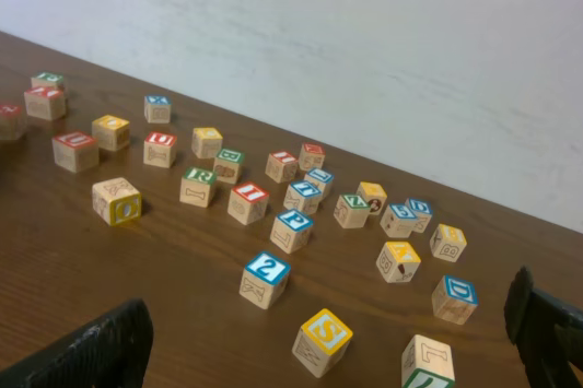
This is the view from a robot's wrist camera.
Would a line sliding down from the top of the photo reach the butterfly block at column 397, row 260 before the cube at column 115, row 195?

no

Zoomed in at the top of this image and scrolling down, which of the cube at column 115, row 195 or the butterfly block at column 397, row 260 comes into view first?

the cube

If the camera pans left, will the cube at column 115, row 195 drift toward the middle of the frame?

yes

Someone meant to say 'the right one' of the cube at column 115, row 195 and the butterfly block at column 397, row 260, as the camera sees them, but said 'the left one' by mistake. Which did they intend, the butterfly block at column 397, row 260 or the cube at column 115, row 195?

the butterfly block

Would a gripper nudging the butterfly block at column 397, row 260 straight to the image's closest side edge push it right or left?

right

